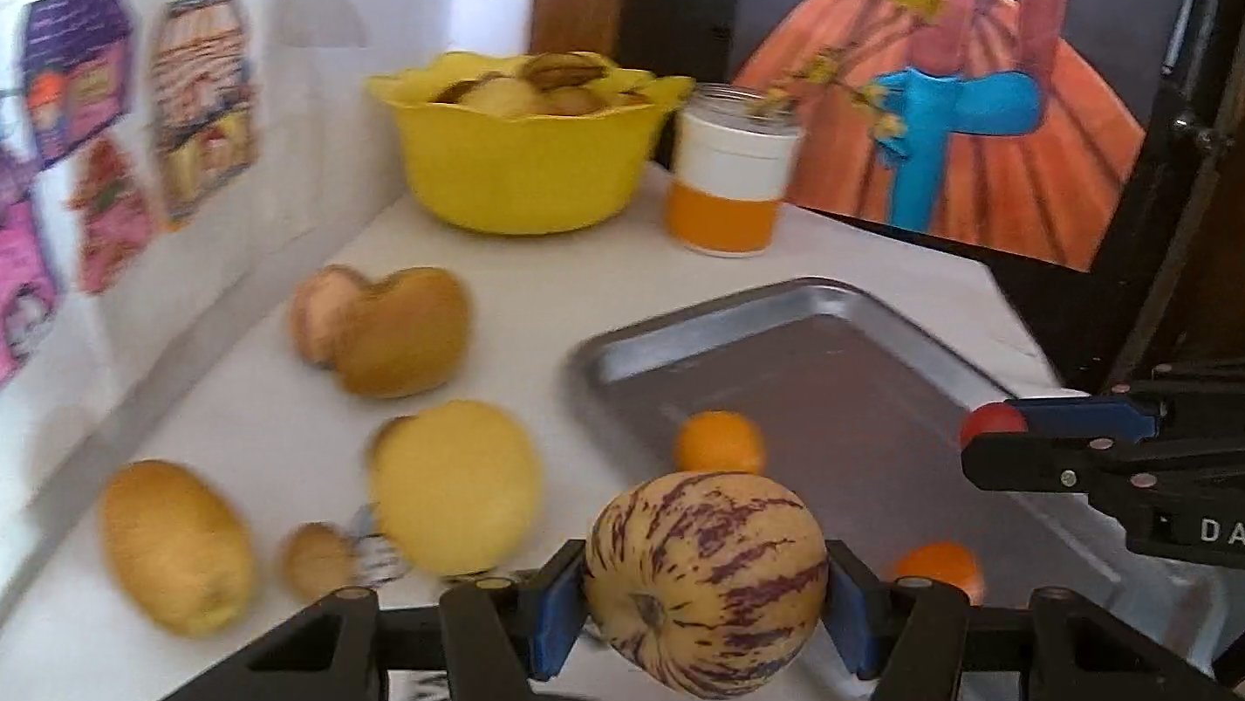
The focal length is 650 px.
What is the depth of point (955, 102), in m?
0.69
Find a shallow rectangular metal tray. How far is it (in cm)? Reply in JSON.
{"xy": [837, 352], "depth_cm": 34.6}
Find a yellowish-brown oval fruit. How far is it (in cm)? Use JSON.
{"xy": [174, 546], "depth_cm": 13.1}
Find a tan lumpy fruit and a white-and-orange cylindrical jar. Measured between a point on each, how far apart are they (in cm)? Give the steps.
Tan lumpy fruit: at (401, 333), depth ≈ 24.0 cm
White-and-orange cylindrical jar: at (730, 185), depth ≈ 39.2 cm
Difference in the image plane ≈ 17.6 cm
Depth difference = 39.2 - 24.0 = 15.2 cm
Distance = sqrt(difference in the image plane^2 + depth difference^2) = sqrt(17.6^2 + 15.2^2) = 23.3 cm
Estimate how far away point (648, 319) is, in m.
0.32
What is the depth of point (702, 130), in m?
0.38
